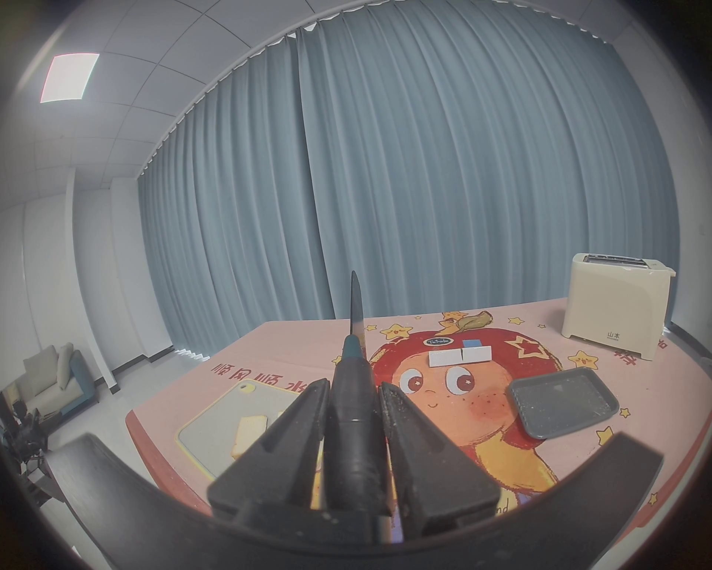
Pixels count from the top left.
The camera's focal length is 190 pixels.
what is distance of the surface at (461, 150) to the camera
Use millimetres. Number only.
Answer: 772
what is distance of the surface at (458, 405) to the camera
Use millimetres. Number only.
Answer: 229
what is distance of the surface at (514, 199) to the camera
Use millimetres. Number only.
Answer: 758
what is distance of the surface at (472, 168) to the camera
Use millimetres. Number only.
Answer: 785
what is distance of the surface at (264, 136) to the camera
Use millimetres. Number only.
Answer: 1033
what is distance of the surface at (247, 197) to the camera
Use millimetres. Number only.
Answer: 1206
